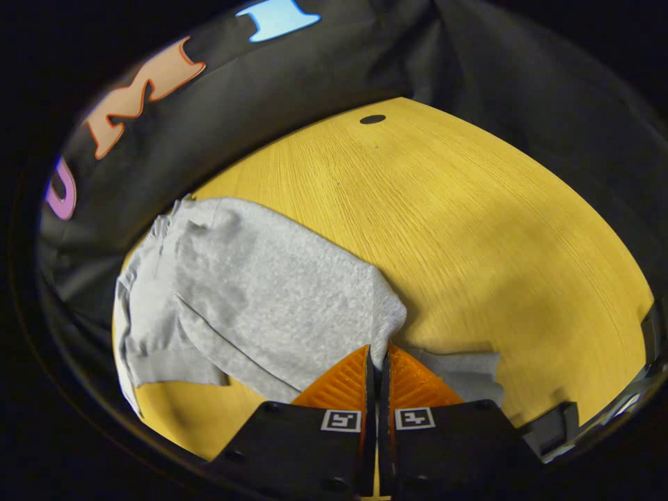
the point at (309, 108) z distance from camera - 45.2 cm.
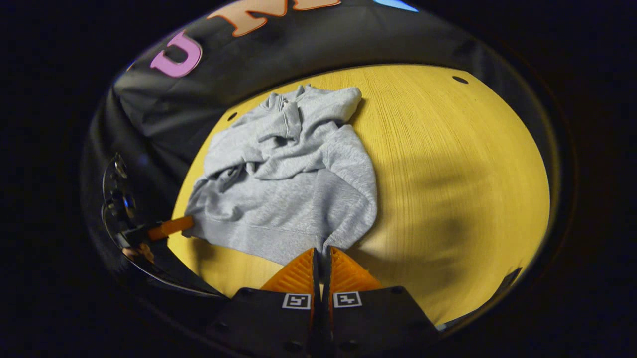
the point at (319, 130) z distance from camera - 22.5 cm.
